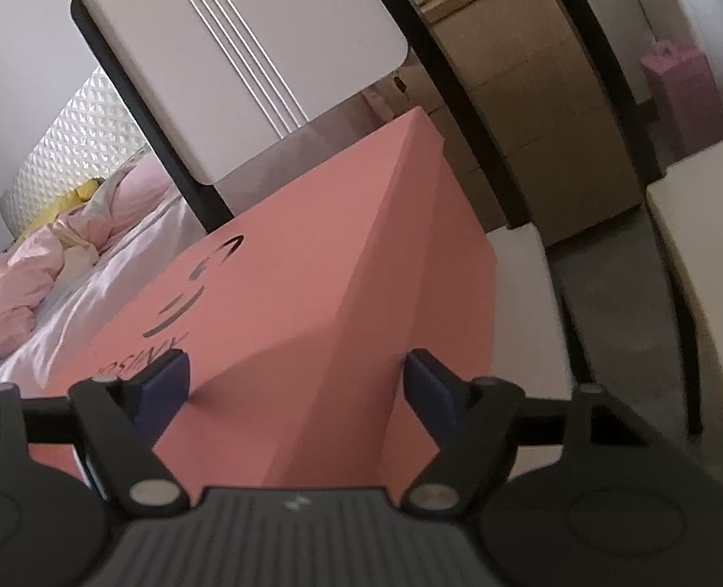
How far off is the white chair seat at (523, 254) from whoever took this picture, in cm? Leave out the unit. 40.3
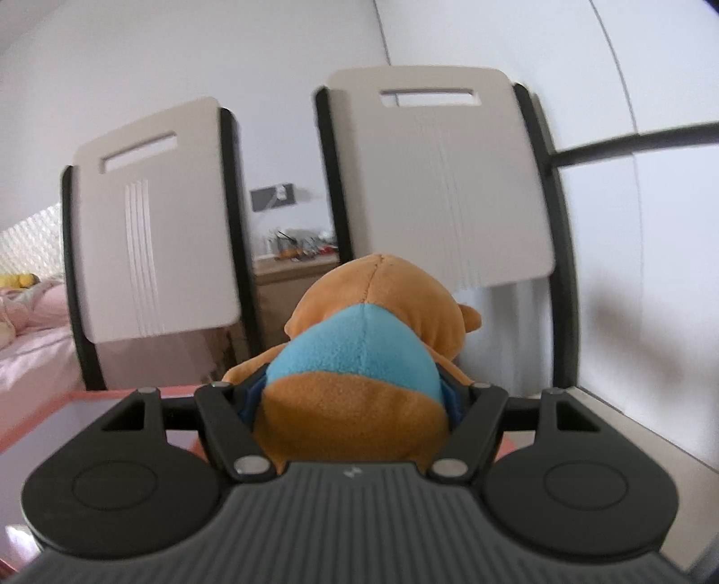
How far off is the spot at pixel (445, 131) from whoever took this picture, in cm? Leave out the unit. 41.3
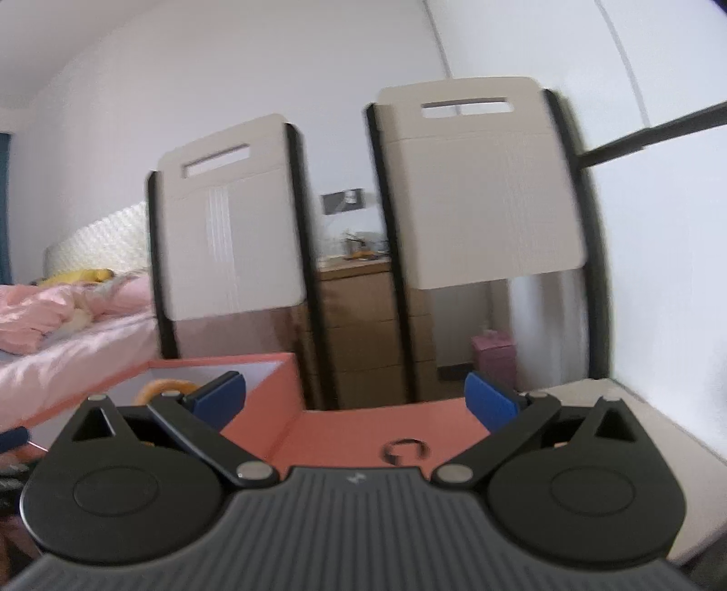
How far off is the pink carton at (492, 352) from whoever took this picture, in cm? Leave out the unit. 106.2
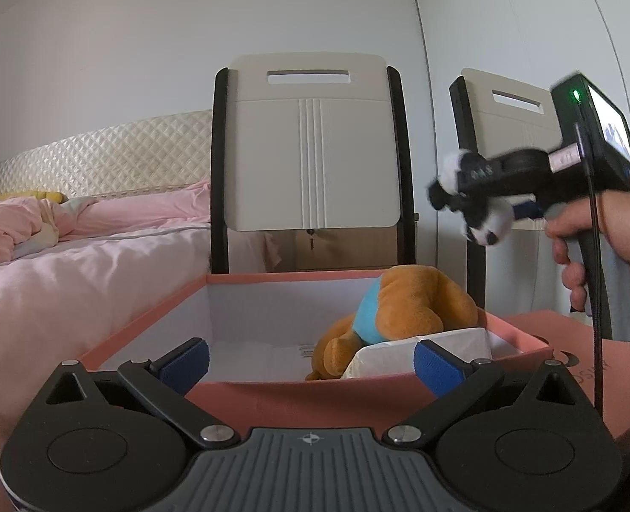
How far off is the open salmon-pink box at (297, 395) from whoever took this picture, in cm? Leave out the unit. 14.3
